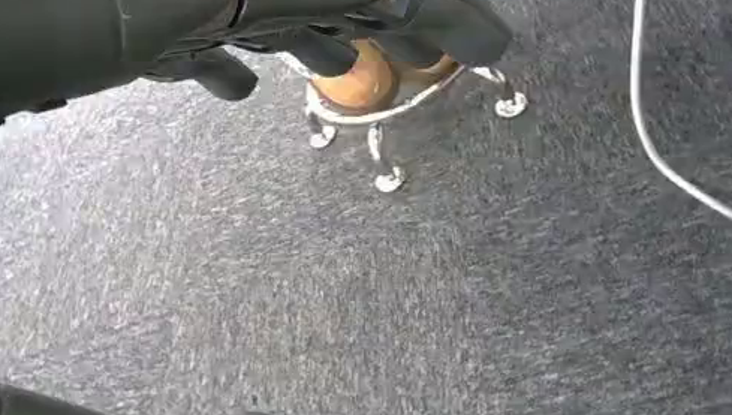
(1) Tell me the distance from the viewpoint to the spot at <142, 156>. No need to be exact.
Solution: 126 cm.
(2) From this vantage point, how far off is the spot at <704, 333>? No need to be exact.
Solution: 63 cm.
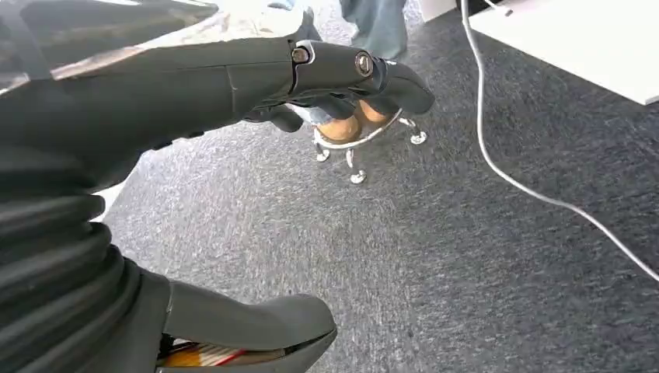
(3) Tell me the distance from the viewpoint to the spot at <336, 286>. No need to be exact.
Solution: 74 cm.
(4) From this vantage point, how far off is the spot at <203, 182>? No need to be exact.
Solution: 130 cm.
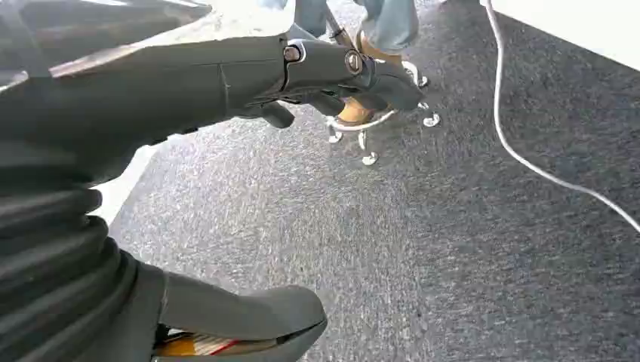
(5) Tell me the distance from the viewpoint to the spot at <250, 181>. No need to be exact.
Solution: 113 cm.
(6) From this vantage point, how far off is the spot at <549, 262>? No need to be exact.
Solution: 55 cm.
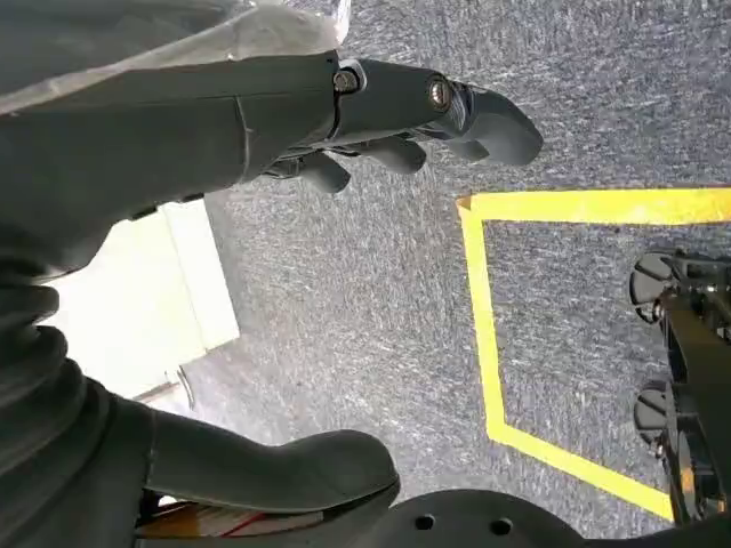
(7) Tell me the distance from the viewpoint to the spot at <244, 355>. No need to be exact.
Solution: 151 cm.
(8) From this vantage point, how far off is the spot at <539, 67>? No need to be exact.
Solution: 56 cm.
